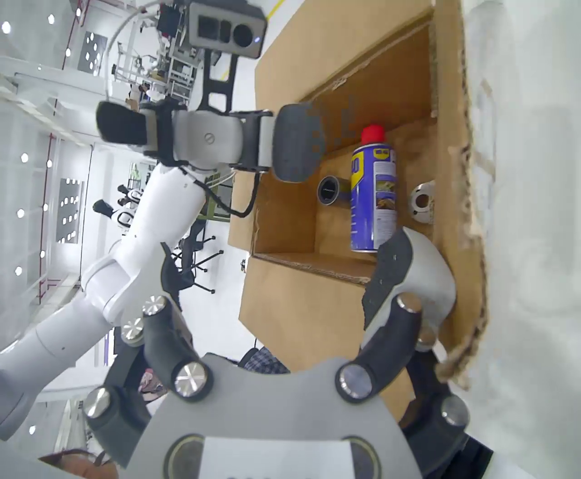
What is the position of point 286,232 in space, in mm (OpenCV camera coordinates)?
(10, 7, 444)

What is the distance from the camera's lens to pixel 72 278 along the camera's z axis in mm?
5023

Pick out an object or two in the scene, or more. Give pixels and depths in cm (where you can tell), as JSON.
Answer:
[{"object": "black cylinder", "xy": [328, 190], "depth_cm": 38.2}, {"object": "metal ring", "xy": [423, 202]}, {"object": "blue spray can", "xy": [374, 199], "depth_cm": 30.8}]

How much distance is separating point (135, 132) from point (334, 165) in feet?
1.251

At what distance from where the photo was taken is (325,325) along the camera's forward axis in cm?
22.9

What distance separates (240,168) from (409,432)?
0.641 feet

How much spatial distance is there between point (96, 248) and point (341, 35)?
6812mm

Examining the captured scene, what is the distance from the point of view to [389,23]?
183 millimetres

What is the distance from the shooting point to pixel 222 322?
252.9 cm

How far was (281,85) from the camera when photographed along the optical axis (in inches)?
13.15

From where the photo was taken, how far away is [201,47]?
0.577 feet

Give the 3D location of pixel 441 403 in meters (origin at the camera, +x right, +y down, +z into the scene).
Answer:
(0.050, 0.054, 0.060)

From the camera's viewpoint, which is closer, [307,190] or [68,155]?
[307,190]

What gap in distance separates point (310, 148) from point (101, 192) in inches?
261.46

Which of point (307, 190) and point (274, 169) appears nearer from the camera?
point (274, 169)

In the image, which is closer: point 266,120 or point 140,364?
point 140,364

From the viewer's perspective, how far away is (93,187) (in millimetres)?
5040

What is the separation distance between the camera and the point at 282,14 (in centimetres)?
191.9
